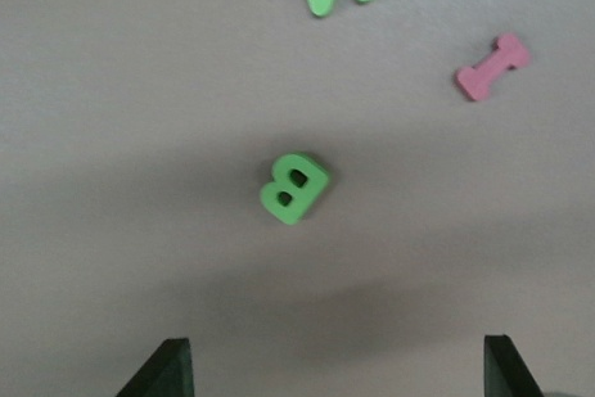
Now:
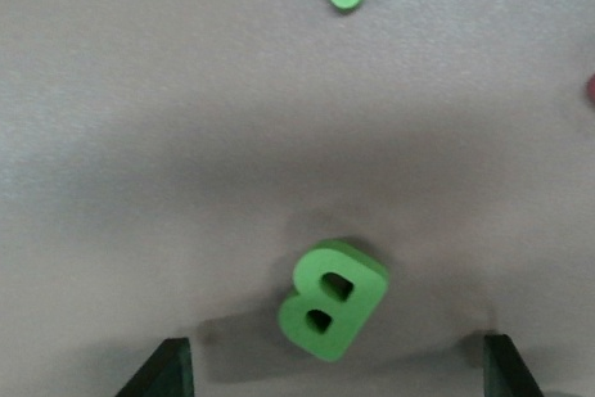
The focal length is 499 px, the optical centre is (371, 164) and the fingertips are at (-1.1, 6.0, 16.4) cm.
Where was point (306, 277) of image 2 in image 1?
[279, 170]
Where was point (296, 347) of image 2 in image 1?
[269, 214]
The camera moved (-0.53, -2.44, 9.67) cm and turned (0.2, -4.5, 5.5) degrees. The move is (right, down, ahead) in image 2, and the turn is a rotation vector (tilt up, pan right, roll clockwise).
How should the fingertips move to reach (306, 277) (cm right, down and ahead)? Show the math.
In image 1: (279, 170)
Lens distortion: small
Without the rotation = (279, 170) rotated by (-0.2, 4.5, -5.5) degrees = (320, 178)
Shift in y = 178 - 277 = -99 px
Pixels from centre = 178 - 164 = 14 px
Depth = (focal length * move down - pixels from centre * move ahead) / shift = (499 * (-2.44) - 14 * 9.67) / (-99) = (-1217.56 - 135.38) / (-99) = -1352.94 / (-99) = 13.7 cm
Right of the camera = (x - centre x) * depth / focal length = (306 - 371) * 13.7 / 499 = -1.8 cm
Down from the camera = (y - centre y) * depth / focal length = (277 - 164) * 13.7 / 499 = 3.1 cm
From the fingertips = (right, down, depth) - fingertips = (-1.8, 3.1, 13.7) - (-1.1, 6.0, 16.4) = (-0.7, -2.9, -2.7) cm
Would closing now pinch that exact spot? no
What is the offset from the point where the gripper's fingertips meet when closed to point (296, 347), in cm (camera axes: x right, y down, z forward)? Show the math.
In image 1: (269, 214)
Lens distortion: small
Without the rotation = (269, 214) rotated by (-0.2, 4.5, -5.5) degrees = (314, 223)
Shift in y = 223 - 347 = -124 px
Pixels from centre = 223 - 164 = 59 px
Depth = (focal length * move down - pixels from centre * move ahead) / shift = (499 * (-2.44) - 59 * 9.67) / (-124) = (-1217.56 - 570.53) / (-124) = -1788.09 / (-124) = 14.4 cm
Right of the camera = (x - centre x) * depth / focal length = (296 - 371) * 14.4 / 499 = -2.2 cm
Down from the camera = (y - centre y) * depth / focal length = (347 - 164) * 14.4 / 499 = 5.3 cm
From the fingertips = (right, down, depth) - fingertips = (-2.2, 5.3, 14.4) - (-1.1, 6.0, 16.4) = (-1.1, -0.7, -2.0) cm
Would closing now pinch that exact spot? yes
